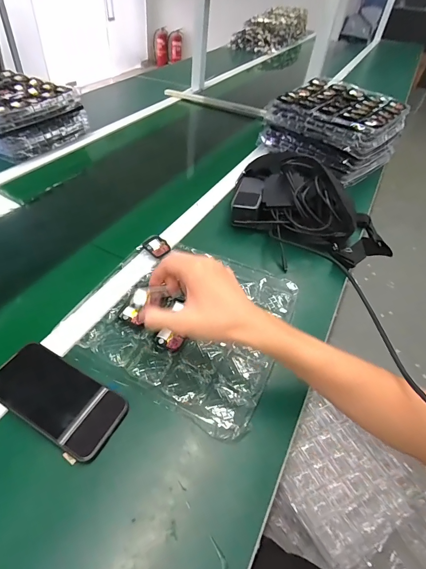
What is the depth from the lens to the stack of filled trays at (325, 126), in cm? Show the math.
Opposite edges: (273, 100), (390, 158)
Physical span across the view ≈ 35.4 cm
Span in pixels = √((390 − 273)² + (158 − 100)²) = 131 px
Focal length ≈ 320 px
Depth = focal length × physical span / span in pixels = 320 × 35.4 / 131 = 86.5 cm
